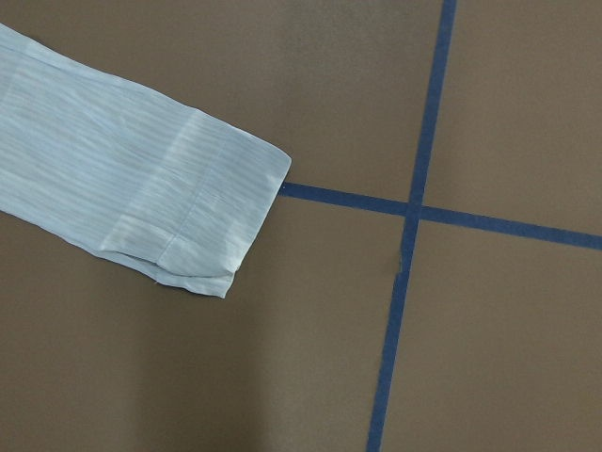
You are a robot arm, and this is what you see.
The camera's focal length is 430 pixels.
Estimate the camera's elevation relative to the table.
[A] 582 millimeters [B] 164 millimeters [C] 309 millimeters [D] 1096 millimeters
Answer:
[C]
